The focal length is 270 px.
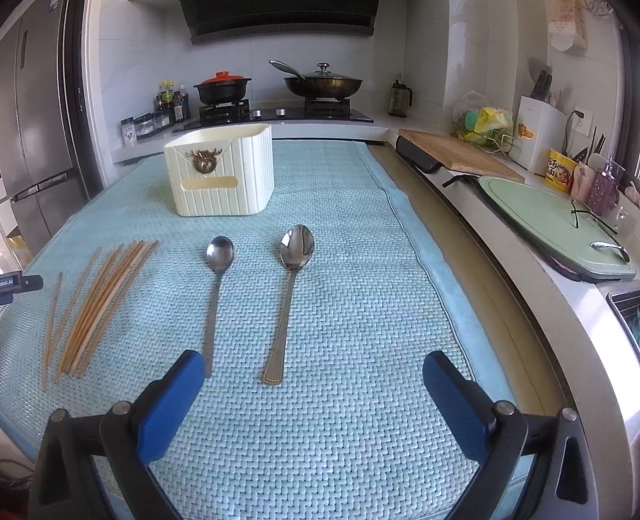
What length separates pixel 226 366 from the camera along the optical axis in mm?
202

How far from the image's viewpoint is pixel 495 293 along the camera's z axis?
0.923ft

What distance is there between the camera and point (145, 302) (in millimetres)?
246

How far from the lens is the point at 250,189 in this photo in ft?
1.228

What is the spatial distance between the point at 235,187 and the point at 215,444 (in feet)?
1.094

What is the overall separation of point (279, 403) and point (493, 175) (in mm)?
540

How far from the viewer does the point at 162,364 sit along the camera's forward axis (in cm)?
19.5

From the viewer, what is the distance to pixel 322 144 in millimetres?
741

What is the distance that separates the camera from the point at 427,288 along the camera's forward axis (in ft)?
0.928

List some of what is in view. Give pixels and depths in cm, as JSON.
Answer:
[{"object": "teal mat", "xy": [339, 320], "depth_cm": 24.7}, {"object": "cream holder", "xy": [220, 176], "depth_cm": 35.7}]

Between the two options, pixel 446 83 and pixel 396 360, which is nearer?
pixel 396 360

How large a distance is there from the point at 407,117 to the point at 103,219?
127.2 cm

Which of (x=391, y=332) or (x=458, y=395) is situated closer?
(x=458, y=395)

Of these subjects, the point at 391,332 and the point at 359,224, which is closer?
the point at 391,332

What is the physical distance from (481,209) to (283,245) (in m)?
0.290

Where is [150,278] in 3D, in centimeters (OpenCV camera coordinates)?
(-20.8, 2.0, 27.7)

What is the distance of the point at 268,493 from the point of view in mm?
120

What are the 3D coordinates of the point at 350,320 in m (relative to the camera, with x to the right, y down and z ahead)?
(0.030, 0.058, 0.247)
